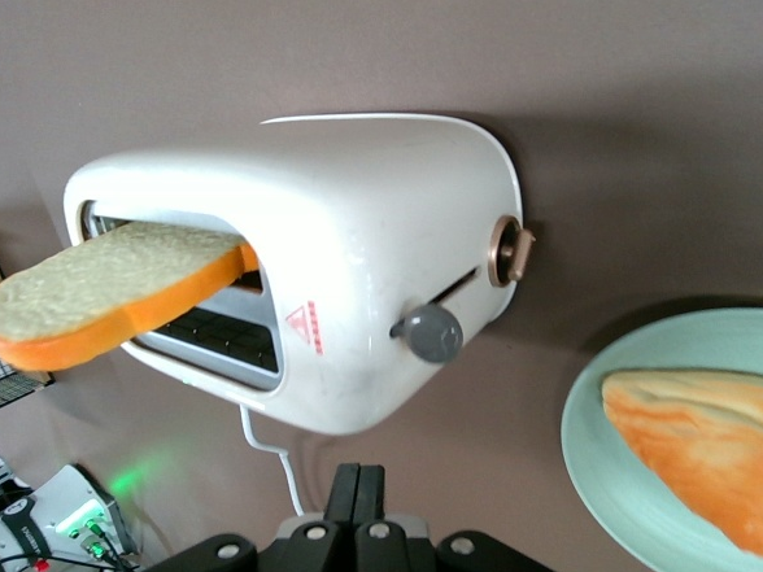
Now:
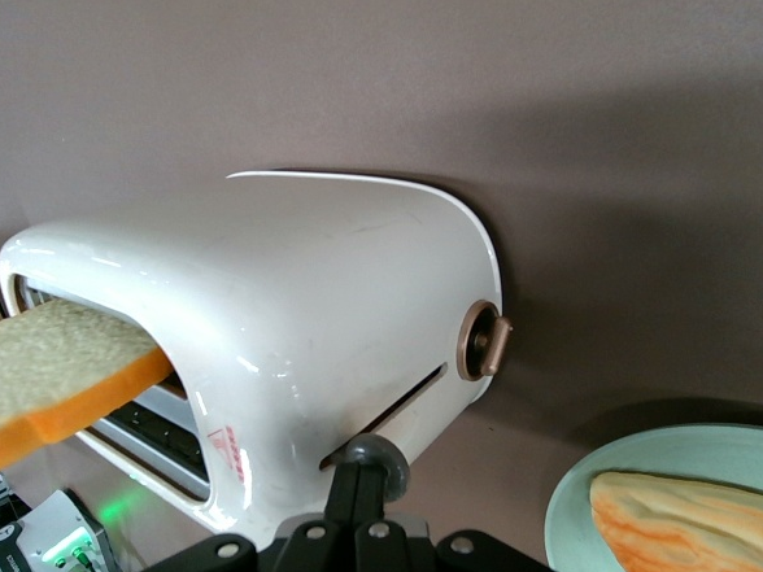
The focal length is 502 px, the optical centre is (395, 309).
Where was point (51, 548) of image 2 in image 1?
[64, 519]
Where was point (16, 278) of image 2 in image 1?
[84, 206]
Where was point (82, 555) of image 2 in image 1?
[95, 526]
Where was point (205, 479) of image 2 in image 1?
[274, 370]
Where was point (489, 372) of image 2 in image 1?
[515, 278]
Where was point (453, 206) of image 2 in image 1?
[479, 134]
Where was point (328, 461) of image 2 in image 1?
[395, 331]
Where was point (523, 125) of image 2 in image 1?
[540, 57]
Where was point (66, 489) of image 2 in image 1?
[75, 464]
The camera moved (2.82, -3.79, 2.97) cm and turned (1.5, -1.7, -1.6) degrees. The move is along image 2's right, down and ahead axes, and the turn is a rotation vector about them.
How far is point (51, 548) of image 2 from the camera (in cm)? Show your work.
In image 1: (64, 519)
Lens distortion: small
Corrected for the turn = (64, 519) rotated by (-1.5, 1.7, 1.6) degrees = (76, 521)
Disparity in y = 521 - 548 = -27 px
Pixels from centre = 521 - 309 = 212 px
Depth = (focal length * move down - pixels from centre * move ahead) / disparity = (502 * (-3.79) - 212 * 2.97) / (-27) = (-1902.58 - 629.64) / (-27) = -2532.22 / (-27) = 93.8 cm
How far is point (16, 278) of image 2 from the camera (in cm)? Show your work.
In image 1: (84, 206)
Lens distortion: small
Corrected for the turn = (84, 206) rotated by (-1.5, 1.7, 1.6) degrees = (108, 213)
Disparity in x = 108 - 16 = 92 px
Pixels from centre = 108 - 395 = -287 px
Depth = (focal length * move right - pixels from centre * move ahead) / disparity = (502 * 2.82 - (-287) * 2.97) / 92 = (1415.64 - (-852.39)) / 92 = 2268.03 / 92 = 24.7 cm
